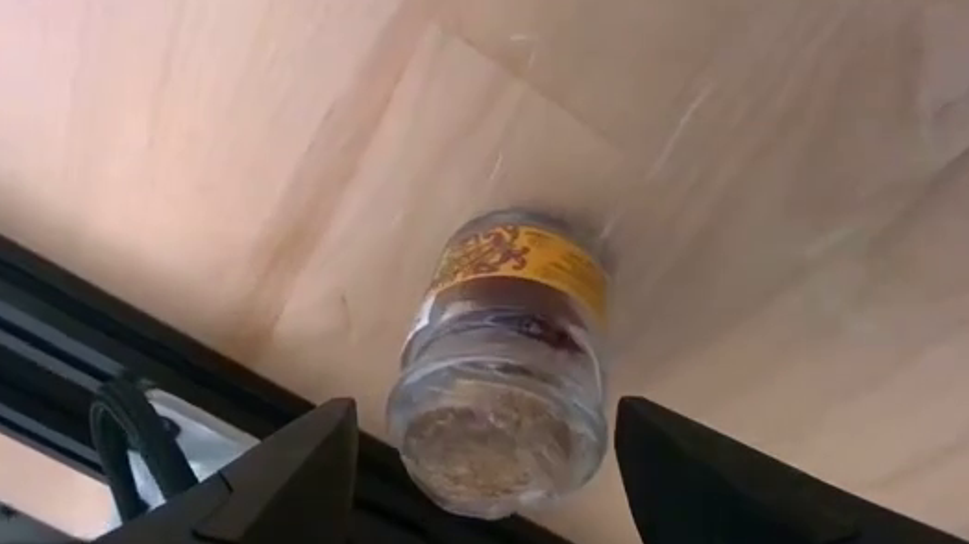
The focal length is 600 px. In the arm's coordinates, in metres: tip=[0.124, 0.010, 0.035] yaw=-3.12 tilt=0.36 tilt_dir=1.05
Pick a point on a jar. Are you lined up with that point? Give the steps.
Jar: pixel (498, 417)
Where the gripper would land: (481, 433)
Offset right in the image ≈ 0.003 m
Offset up in the image ≈ 0.011 m
Image right, in the arm's axes = (cos(yaw), sin(yaw)) = (cos(-3.12), sin(-3.12)) = (-1.000, -0.022)
Image up, in the arm's axes = (-sin(yaw), cos(yaw)) = (0.022, -1.000)
Move = offset right × image right + offset up × image up = 0.003 × (-1.000, -0.022) + 0.011 × (0.022, -1.000) = (-0.003, -0.011) m
Target = tip + move = (0.124, 0.010) + (-0.003, -0.011) = (0.121, -0.001) m
Distance to move = √((-0.003)² + (-0.011)²) = 0.011 m
Lined up (within 0.02 m)? 0.011 < 0.02, so yes
